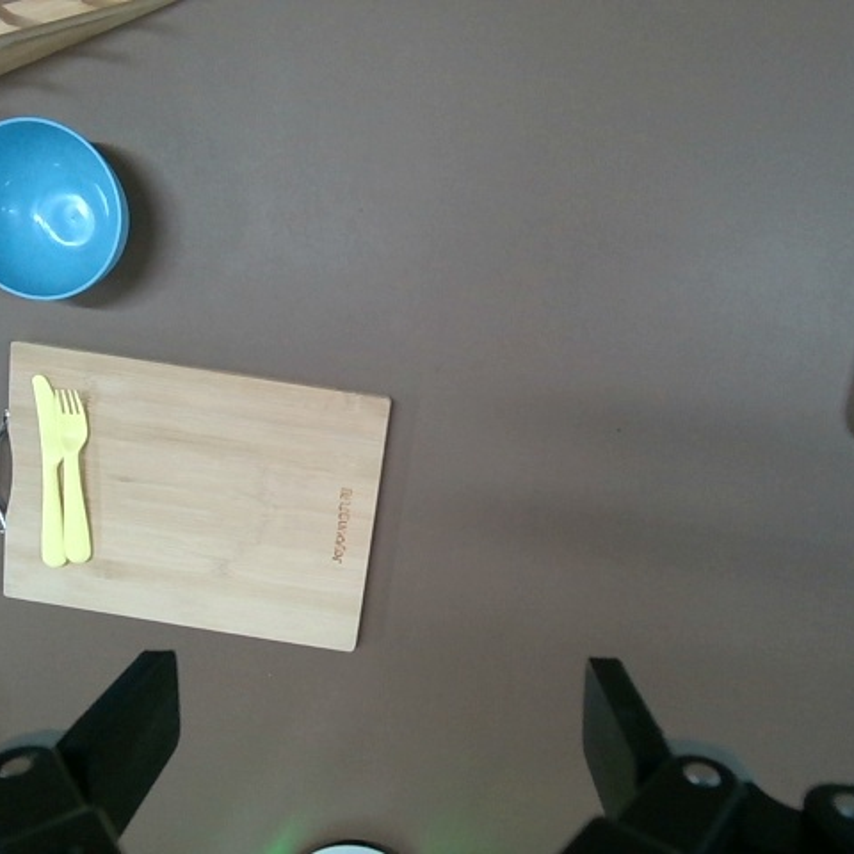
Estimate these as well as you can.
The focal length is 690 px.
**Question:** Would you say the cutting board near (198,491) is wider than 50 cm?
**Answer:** No.

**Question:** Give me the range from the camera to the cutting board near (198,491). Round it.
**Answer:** About 61 cm.

